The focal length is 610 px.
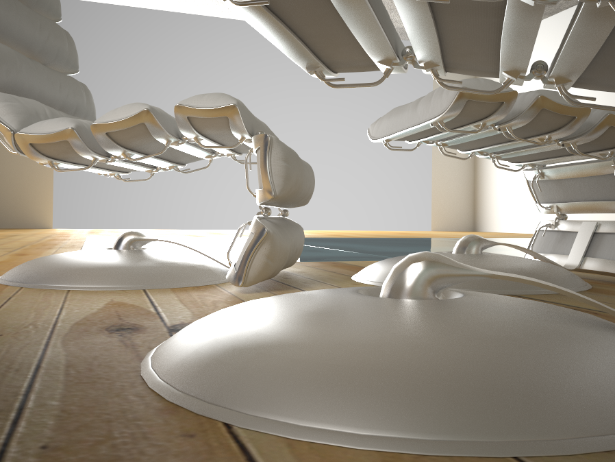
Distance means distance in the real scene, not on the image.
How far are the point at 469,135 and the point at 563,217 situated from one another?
1.44 ft

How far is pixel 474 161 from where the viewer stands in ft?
26.6

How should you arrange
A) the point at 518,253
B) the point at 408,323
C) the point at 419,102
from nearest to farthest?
the point at 408,323 → the point at 419,102 → the point at 518,253

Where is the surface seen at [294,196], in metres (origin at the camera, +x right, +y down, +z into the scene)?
(-0.03, -0.07, 1.31)

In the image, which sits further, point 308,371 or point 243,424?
point 308,371

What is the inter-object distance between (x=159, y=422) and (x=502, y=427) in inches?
9.0

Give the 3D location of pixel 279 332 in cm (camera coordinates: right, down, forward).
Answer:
(-2, 9, 51)

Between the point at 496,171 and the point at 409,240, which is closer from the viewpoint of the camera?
the point at 409,240

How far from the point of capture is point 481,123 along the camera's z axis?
1.27 m

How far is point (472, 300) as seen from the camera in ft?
1.95

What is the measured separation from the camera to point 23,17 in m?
1.42

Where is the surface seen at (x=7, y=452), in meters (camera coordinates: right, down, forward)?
(-0.18, 0.13, 0.37)

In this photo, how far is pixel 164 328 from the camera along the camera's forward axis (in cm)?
78

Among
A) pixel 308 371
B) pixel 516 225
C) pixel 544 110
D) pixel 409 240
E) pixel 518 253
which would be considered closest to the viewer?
pixel 308 371

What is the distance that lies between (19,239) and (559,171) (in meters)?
3.04

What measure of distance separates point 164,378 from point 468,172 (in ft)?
26.1

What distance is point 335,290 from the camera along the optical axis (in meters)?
0.68

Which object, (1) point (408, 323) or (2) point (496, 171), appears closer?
(1) point (408, 323)

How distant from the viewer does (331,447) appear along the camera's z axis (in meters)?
0.39

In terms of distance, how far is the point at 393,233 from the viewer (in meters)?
6.35

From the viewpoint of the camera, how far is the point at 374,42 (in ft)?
2.27

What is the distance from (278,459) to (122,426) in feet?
0.40

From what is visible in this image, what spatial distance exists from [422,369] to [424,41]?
39cm
